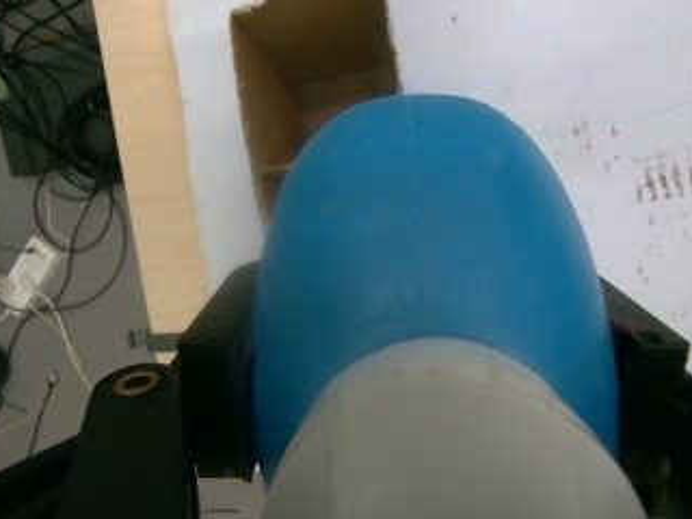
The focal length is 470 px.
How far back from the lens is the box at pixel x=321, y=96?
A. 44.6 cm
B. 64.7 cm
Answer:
A.
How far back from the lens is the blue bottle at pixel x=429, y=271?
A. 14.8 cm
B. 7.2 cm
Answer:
B.
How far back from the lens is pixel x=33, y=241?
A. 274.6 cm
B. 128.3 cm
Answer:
B.
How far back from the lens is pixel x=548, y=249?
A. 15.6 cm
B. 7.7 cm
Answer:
B.
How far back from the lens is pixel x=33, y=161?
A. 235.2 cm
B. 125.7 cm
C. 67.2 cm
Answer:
B.
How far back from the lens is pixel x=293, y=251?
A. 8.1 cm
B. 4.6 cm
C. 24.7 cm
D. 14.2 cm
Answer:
A.
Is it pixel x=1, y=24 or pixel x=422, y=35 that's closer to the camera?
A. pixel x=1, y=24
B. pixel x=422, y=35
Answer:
B.
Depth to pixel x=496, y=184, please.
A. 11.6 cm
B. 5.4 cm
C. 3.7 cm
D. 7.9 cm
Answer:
D.
